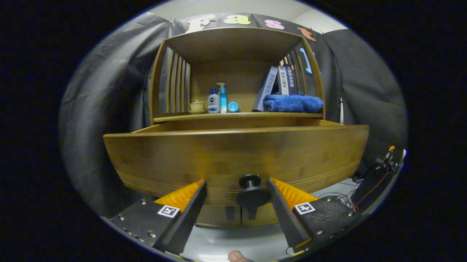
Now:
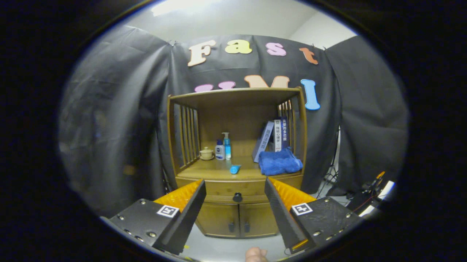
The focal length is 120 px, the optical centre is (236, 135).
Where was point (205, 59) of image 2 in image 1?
[203, 27]
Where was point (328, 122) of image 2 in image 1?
[330, 91]
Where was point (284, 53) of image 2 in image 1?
[282, 27]
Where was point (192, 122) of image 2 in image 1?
[183, 73]
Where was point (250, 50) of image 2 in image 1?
[249, 22]
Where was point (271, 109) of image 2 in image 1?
[272, 65]
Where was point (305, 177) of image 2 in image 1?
hidden
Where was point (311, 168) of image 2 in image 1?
hidden
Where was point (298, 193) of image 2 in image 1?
on the gripper
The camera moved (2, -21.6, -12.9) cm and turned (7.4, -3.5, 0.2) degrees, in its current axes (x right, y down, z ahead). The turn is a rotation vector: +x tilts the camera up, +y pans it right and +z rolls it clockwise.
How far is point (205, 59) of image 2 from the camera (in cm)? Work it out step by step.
Match in image 1: (203, 27)
Lens distortion: too large to triangulate
Depth by eye ≈ 82.3 cm
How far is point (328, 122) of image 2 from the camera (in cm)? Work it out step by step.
Match in image 1: (330, 91)
Lens distortion: too large to triangulate
Depth by eye ≈ 81.1 cm
